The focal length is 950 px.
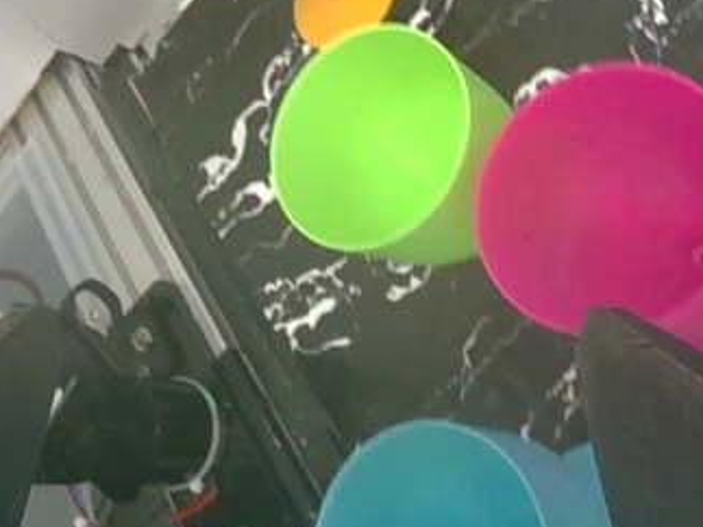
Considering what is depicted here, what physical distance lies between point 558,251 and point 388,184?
0.256 feet

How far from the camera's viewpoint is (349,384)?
1.707ft

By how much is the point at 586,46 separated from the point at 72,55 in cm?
41.8

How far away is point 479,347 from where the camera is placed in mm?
479

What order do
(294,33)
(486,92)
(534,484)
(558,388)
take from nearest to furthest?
(534,484)
(486,92)
(558,388)
(294,33)

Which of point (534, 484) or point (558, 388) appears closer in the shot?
point (534, 484)

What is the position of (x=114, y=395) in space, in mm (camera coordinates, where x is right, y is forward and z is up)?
(-117, 467, -64)

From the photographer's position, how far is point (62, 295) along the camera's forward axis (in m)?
0.675

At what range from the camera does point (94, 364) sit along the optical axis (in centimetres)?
46.0

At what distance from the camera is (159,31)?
664 millimetres

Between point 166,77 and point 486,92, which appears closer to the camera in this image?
point 486,92

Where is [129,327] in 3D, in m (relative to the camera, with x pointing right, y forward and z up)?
(-0.145, 0.614, -0.041)

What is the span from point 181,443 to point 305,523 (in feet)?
0.271

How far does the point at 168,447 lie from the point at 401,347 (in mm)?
141

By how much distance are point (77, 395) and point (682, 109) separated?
0.987 ft

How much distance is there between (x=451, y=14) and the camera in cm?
52.1

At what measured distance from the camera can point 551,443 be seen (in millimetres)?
451

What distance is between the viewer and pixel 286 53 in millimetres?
587

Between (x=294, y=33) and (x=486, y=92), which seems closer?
(x=486, y=92)

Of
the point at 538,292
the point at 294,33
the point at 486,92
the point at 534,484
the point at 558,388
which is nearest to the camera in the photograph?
the point at 534,484

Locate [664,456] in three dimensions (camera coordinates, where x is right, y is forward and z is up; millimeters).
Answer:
(37, 113, -22)

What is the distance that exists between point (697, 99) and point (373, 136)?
0.439 ft

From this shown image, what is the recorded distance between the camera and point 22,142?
73.1cm
